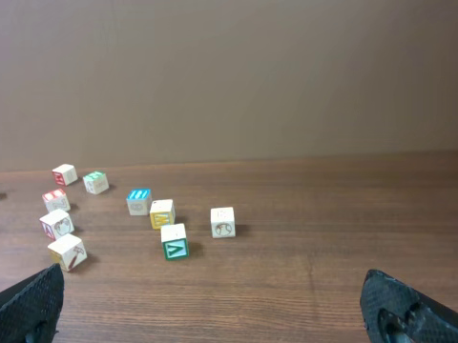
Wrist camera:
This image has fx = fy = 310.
The green-faced cube at pixel 174,241 has a depth from the camera of 36.9 centimetres.
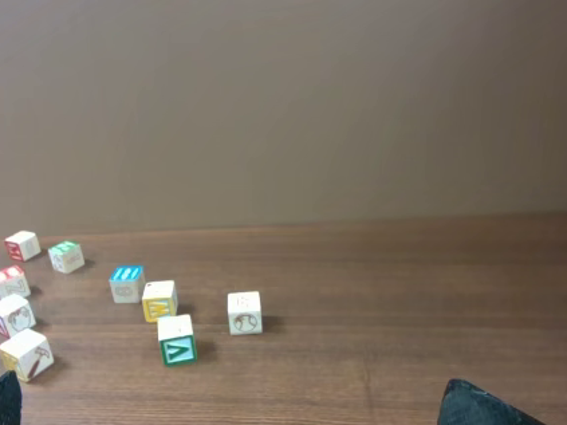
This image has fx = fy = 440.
The small wooden cube at pixel 24,350 has a depth from the camera of 36.8 centimetres.
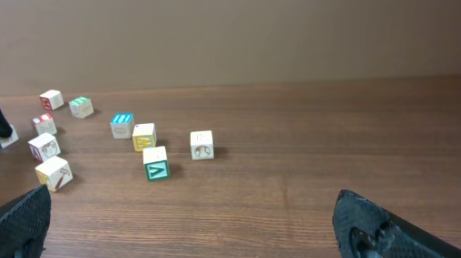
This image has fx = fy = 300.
The small wooden cube at pixel 53,170 has a depth from the camera of 36.8 centimetres.
